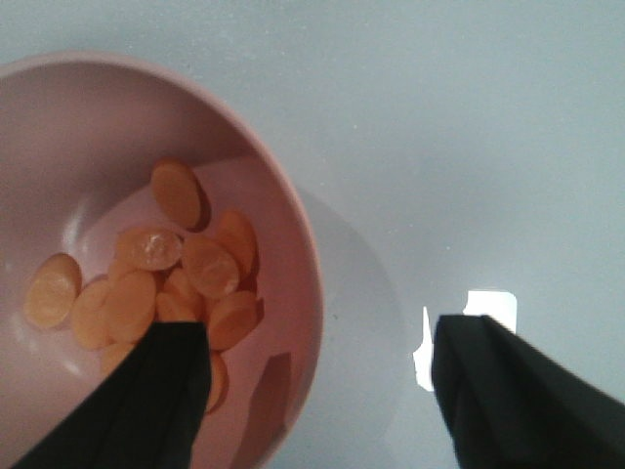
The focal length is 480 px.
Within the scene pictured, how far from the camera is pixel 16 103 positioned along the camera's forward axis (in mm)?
148

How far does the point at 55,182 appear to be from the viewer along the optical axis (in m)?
0.18

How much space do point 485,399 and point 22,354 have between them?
17.7 cm

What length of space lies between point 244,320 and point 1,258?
98 millimetres

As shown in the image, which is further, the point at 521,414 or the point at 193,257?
the point at 193,257

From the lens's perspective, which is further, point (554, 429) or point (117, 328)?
point (117, 328)

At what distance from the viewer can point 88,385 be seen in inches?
7.50

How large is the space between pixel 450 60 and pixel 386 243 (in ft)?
0.24

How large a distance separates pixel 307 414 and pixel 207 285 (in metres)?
0.07

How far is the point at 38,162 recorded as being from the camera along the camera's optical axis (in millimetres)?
172

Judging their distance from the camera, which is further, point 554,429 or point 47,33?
point 47,33

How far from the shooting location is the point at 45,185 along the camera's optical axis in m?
0.18

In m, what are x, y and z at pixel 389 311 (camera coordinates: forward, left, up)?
(0.190, -0.029, -0.034)

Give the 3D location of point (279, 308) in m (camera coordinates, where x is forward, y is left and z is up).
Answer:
(0.176, 0.013, -0.031)

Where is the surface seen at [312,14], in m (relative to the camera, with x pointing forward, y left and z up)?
(0.182, 0.002, 0.079)

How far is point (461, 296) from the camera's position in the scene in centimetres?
18.6

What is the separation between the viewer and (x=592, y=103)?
0.573ft

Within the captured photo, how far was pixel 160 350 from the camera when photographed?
0.10 metres

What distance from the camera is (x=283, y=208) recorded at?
170 mm

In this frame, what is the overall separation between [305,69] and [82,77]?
79 millimetres

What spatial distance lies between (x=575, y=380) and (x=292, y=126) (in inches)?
5.29
